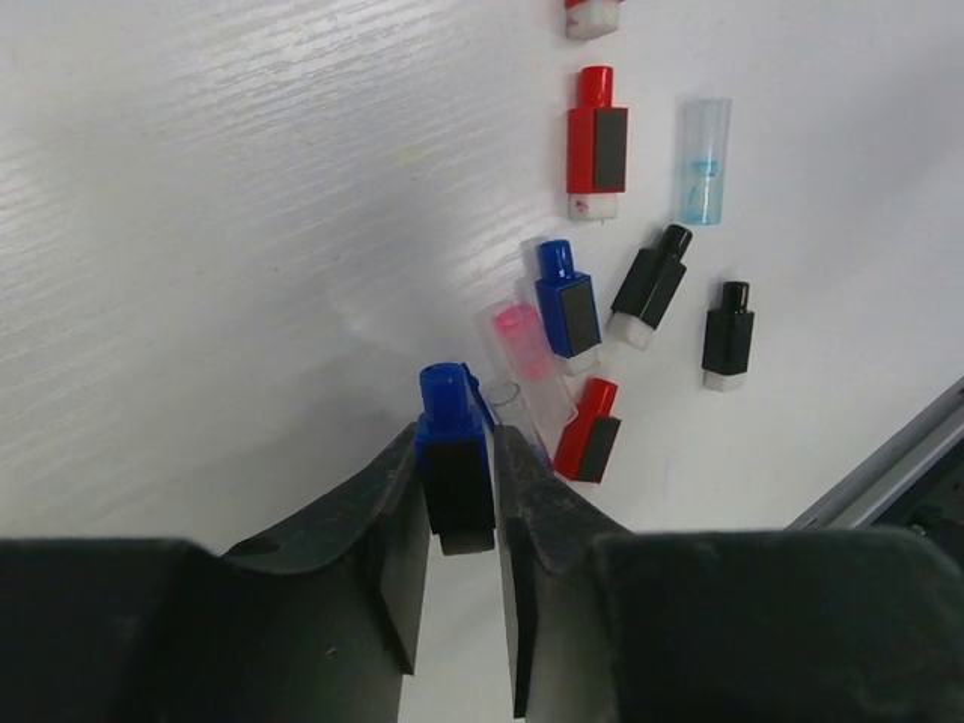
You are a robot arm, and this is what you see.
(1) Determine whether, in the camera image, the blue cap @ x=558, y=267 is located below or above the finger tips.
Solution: The blue cap @ x=558, y=267 appears above the finger tips in the camera image.
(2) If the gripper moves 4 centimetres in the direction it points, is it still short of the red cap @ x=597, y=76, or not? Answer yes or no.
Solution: yes
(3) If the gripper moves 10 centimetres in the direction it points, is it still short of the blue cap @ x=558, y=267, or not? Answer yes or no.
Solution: no
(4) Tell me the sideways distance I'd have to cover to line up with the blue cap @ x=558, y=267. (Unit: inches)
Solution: The horizontal offset in the image from the tool tip to the blue cap @ x=558, y=267 is 1.0 inches right.
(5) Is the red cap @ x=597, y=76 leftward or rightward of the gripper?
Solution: Measured against the claw, the red cap @ x=597, y=76 lies right.
